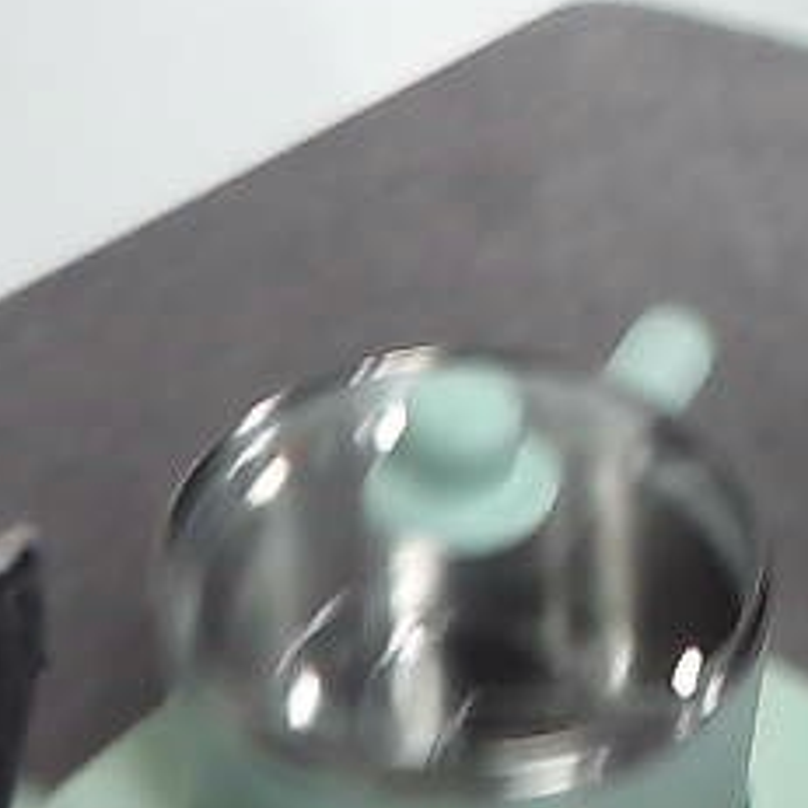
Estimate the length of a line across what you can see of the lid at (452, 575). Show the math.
Real span: about 15.4 cm
Edge pixels: (167, 623), (754, 526)
Span in the image = sqrt((754 - 167)^2 + (623 - 526)^2) = 595 px
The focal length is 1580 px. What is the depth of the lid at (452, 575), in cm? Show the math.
Distance = focal length * real span / span in the image = 1580 * 15.4 / 595 = 40.9 cm
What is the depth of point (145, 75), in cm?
84.2
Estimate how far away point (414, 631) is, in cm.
46.7
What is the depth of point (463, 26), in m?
1.050
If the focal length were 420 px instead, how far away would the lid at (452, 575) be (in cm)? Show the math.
Distance = focal length * real span / span in the image = 420 * 15.4 / 595 = 10.9 cm
